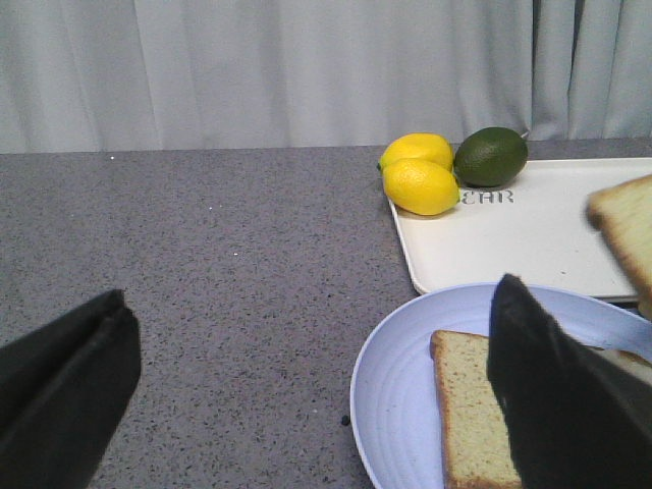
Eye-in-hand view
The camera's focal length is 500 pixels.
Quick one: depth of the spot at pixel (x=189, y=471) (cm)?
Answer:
Approx. 28.3 cm
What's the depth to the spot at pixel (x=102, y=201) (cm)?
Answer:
Approx. 57.7 cm
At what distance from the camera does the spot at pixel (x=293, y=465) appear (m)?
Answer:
Approx. 0.285 m
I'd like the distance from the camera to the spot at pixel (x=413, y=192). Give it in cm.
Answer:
Approx. 50.4 cm
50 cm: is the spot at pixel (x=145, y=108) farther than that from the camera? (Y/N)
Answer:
Y
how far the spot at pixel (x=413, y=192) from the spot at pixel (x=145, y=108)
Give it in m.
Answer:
Approx. 0.394 m
